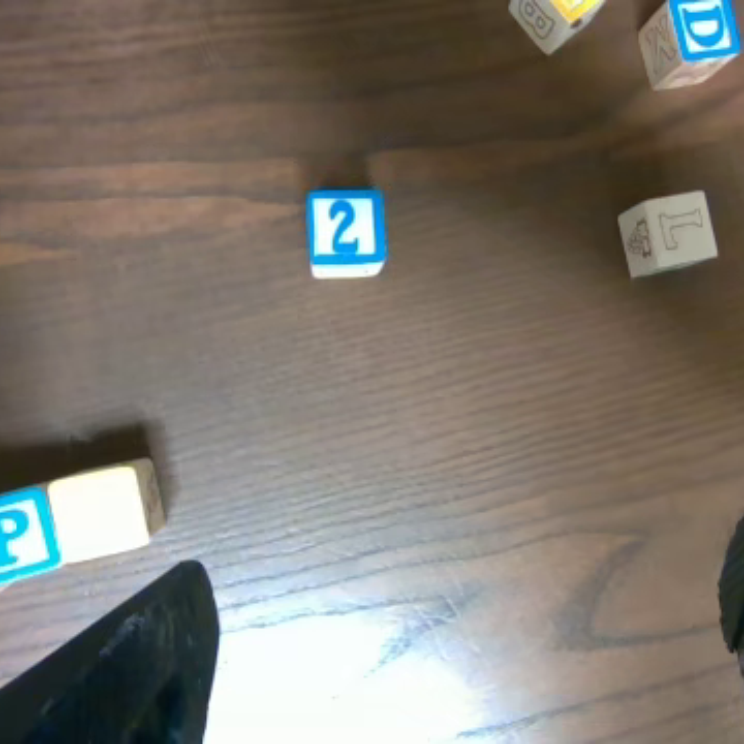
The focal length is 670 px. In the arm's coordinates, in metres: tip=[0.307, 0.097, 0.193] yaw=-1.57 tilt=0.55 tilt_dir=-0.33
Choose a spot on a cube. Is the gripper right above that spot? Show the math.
Cube: pixel (346, 213)
Going straight down, the gripper lands at: (369, 489)
Offset right in the picture: about -0.013 m
Offset up in the picture: about 0.110 m
Picture right, in the arm's axes = (cos(yaw), sin(yaw)) = (cos(-1.57), sin(-1.57)) = (0.001, -1.000)
Picture up, in the arm's axes = (-sin(yaw), cos(yaw)) = (1.000, 0.001)
Move = offset right * picture right + offset up * picture up = -0.013 * (0.001, -1.000) + 0.110 * (1.000, 0.001) = (0.110, 0.013) m
New position = tip + move = (0.307, 0.097) + (0.110, 0.013) = (0.417, 0.110) m
Length of the move = sqrt(0.110^2 + 0.013^2) = 0.111 m
Lined up (within 0.02 m)? 0.111 >= 0.02, so no
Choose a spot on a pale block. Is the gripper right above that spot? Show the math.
Pale block: pixel (106, 507)
Going straight down, the gripper lands at: (369, 489)
Offset right in the picture: about -0.098 m
Offset up in the picture: about -0.002 m
Picture right, in the arm's axes = (cos(yaw), sin(yaw)) = (cos(-1.57), sin(-1.57)) = (0.001, -1.000)
Picture up, in the arm's axes = (-sin(yaw), cos(yaw)) = (1.000, 0.001)
Move = offset right * picture right + offset up * picture up = -0.098 * (0.001, -1.000) + (-0.002) * (1.000, 0.001) = (-0.002, 0.098) m
New position = tip + move = (0.307, 0.097) + (-0.002, 0.098) = (0.305, 0.195) m
Length of the move = sqrt((-0.002)^2 + 0.098^2) = 0.098 m
Lined up (within 0.02 m)? 0.098 >= 0.02, so no
